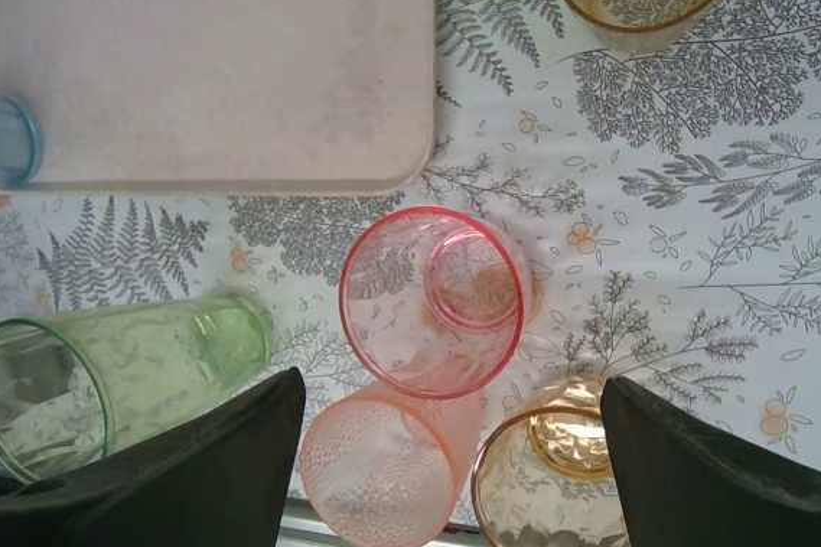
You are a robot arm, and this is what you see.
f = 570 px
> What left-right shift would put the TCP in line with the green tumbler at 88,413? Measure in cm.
17.7 cm to the left
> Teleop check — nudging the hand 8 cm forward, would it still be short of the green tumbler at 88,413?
no
